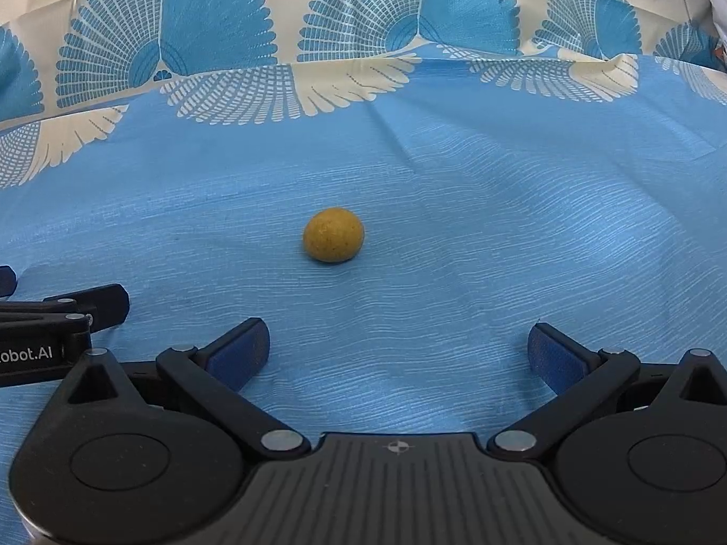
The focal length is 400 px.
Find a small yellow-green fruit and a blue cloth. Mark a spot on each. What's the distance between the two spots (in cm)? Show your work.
Small yellow-green fruit: at (334, 234), depth ≈ 16.9 cm
Blue cloth: at (662, 220), depth ≈ 17.3 cm
Offset in the image plane ≈ 16.3 cm
Depth offset = 17.3 - 16.9 = 0.4 cm
Distance = √(offset in the image plane² + depth offset²) = √(16.3² + 0.4²) = 16.3 cm
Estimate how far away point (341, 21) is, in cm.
38.0
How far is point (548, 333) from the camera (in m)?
0.119
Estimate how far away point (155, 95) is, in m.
0.314
